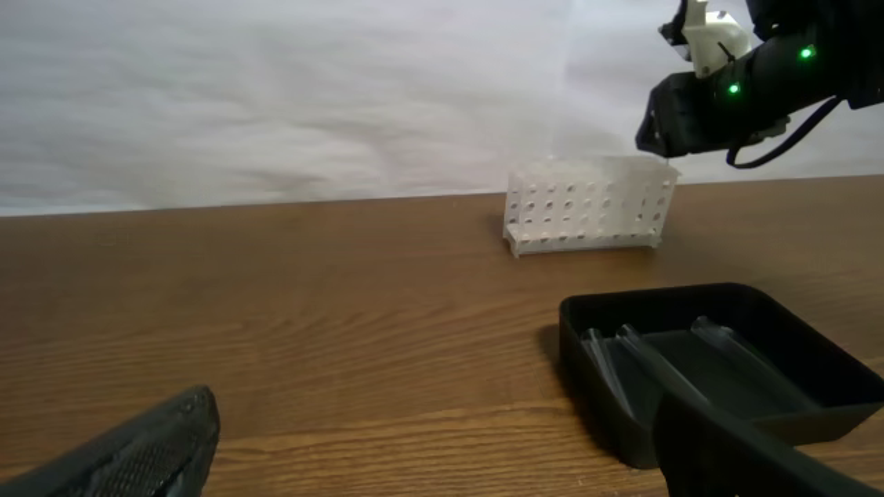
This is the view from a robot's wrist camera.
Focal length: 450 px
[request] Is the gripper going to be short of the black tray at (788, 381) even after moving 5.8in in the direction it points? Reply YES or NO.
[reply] YES
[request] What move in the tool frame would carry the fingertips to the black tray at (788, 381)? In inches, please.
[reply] 10.4in right, 6.5in down, 7.7in forward
